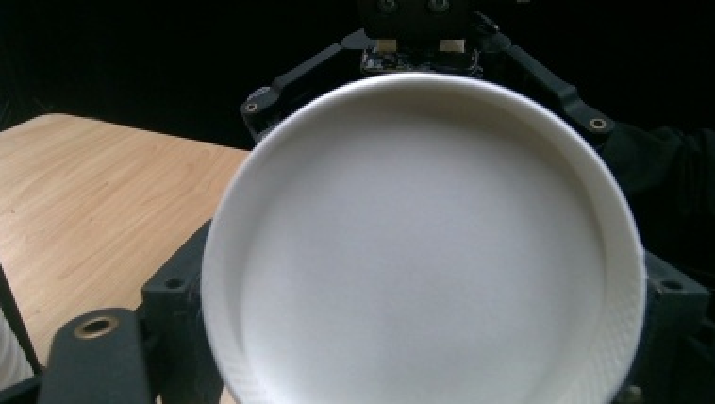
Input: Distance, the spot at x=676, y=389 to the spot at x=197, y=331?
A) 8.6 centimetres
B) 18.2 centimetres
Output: A)
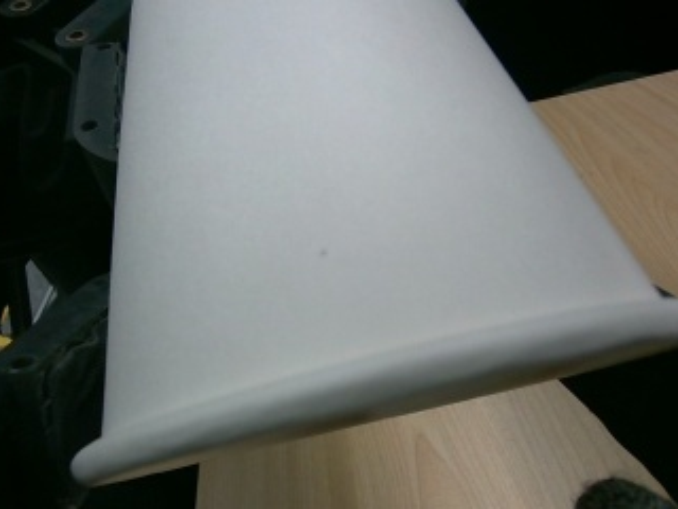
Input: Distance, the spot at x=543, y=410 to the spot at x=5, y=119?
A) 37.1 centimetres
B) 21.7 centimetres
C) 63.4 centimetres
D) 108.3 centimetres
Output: A)
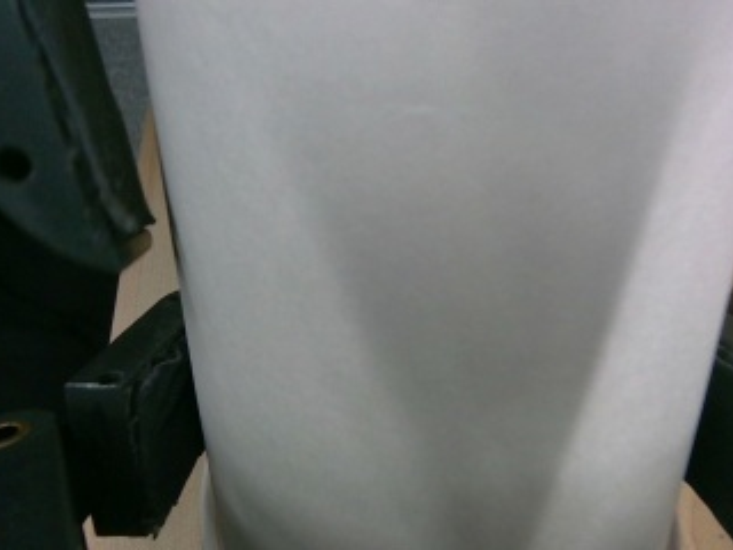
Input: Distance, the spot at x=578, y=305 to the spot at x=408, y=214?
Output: 1.9 centimetres
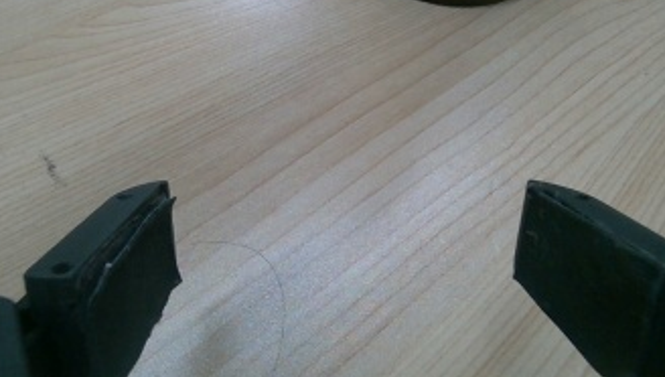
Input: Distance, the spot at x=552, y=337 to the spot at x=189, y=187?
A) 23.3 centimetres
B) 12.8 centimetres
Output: B)
